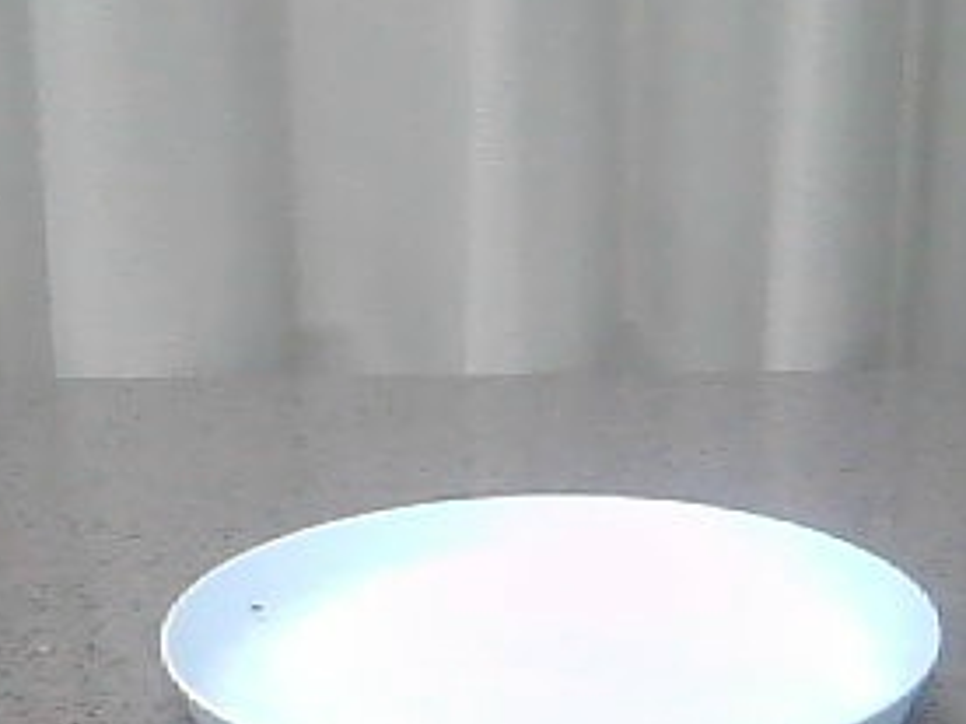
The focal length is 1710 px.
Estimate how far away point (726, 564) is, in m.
0.477
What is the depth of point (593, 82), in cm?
72.7
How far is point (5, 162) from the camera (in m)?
0.740
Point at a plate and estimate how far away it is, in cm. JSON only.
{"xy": [554, 652], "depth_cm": 44.4}
